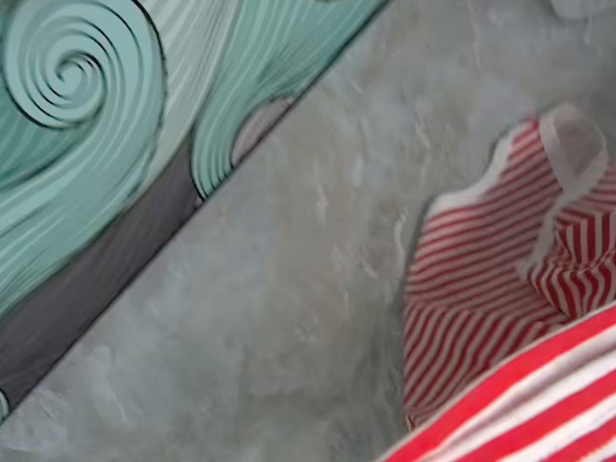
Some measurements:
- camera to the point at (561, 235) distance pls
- 435mm
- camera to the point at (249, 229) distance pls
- 576mm
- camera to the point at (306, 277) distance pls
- 519mm
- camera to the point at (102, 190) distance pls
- 580mm
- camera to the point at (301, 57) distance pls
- 663mm
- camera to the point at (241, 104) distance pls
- 640mm
